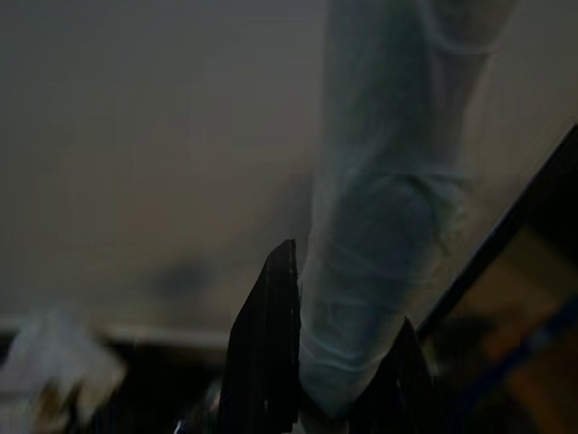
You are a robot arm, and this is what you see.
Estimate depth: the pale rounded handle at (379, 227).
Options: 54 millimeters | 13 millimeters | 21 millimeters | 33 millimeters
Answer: 54 millimeters
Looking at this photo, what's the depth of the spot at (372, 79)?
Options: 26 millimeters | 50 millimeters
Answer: 50 millimeters
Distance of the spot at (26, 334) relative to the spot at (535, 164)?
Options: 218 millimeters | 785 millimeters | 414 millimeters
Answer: 785 millimeters
